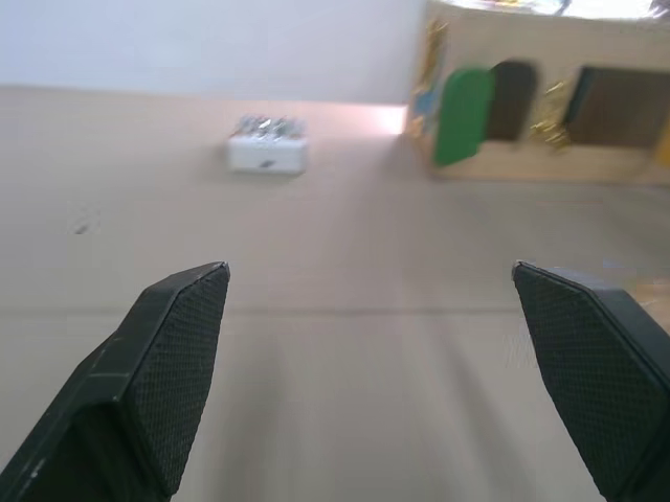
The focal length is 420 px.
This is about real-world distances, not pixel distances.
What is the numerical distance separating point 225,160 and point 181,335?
0.31m

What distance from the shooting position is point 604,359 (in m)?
0.07

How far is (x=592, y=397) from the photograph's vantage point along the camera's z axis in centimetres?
7.0

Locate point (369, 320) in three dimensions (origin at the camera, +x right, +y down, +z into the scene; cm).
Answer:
(1.6, 3.3, 19.7)

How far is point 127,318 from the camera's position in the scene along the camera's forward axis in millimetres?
67

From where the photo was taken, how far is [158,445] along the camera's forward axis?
0.06 metres

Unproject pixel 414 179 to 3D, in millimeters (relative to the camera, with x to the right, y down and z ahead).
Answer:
(69, -64, 362)

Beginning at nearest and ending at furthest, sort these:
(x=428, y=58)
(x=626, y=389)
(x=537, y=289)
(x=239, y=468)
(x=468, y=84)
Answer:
(x=626, y=389), (x=537, y=289), (x=239, y=468), (x=468, y=84), (x=428, y=58)

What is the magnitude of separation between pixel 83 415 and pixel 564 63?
0.38m

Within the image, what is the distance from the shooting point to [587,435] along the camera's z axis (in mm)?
72

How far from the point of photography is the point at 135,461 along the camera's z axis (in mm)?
61

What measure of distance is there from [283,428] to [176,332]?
0.270 ft

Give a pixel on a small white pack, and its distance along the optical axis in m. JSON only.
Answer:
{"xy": [269, 152], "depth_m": 0.344}

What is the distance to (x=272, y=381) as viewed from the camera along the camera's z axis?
152 mm

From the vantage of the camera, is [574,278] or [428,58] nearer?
[574,278]

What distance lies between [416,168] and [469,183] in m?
0.05

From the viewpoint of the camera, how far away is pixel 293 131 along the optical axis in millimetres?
358

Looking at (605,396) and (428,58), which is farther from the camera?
(428,58)
